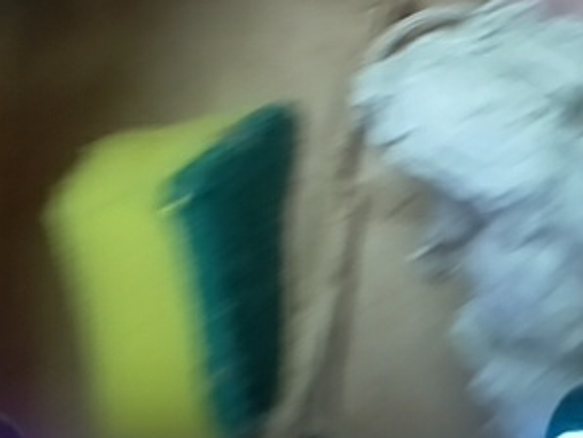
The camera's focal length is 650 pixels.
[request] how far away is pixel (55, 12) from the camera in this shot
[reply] The distance from the camera to pixel (55, 12) is 14.5 centimetres.
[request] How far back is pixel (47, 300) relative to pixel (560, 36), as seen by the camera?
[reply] Relative to pixel (560, 36), pixel (47, 300) is further back by 6.8 centimetres.
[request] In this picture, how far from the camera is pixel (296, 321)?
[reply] From the viewpoint of this photo, pixel (296, 321) is 12.3 centimetres away.
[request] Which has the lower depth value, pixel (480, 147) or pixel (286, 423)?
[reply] In the comparison between pixel (480, 147) and pixel (286, 423), the closer to the camera is pixel (480, 147).
